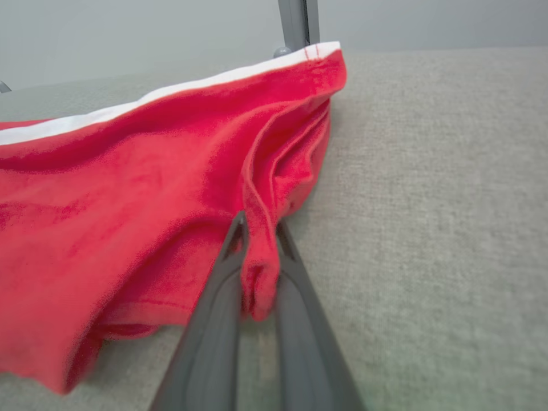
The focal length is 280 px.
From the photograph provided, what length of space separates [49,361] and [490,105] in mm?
223

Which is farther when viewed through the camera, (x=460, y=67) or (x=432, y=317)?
(x=460, y=67)

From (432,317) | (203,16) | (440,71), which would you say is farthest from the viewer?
(203,16)

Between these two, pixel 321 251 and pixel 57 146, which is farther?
pixel 57 146

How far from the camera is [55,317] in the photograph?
0.092 metres

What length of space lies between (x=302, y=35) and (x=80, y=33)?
52.1 cm

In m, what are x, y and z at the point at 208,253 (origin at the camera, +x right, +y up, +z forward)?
(-0.025, -0.018, 0.105)

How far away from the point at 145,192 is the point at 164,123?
46 millimetres

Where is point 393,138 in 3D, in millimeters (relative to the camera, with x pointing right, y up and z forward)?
(59, 33, 140)

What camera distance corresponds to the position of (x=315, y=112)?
14.0cm

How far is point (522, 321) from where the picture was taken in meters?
0.081

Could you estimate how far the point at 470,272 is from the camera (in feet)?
0.303

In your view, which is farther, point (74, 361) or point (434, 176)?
point (434, 176)

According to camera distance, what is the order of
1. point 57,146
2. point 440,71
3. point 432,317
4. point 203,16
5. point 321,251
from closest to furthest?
1. point 432,317
2. point 321,251
3. point 57,146
4. point 440,71
5. point 203,16

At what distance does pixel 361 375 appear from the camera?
0.262 feet

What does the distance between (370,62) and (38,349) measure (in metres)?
0.243

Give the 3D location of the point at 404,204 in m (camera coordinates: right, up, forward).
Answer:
(0.052, 0.001, 0.113)

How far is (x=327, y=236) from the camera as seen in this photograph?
11.0 cm

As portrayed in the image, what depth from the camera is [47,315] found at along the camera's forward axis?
93mm

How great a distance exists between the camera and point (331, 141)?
0.146 metres

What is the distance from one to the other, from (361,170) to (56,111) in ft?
0.958

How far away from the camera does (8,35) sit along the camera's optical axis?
660 mm

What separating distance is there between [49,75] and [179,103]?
0.894 m
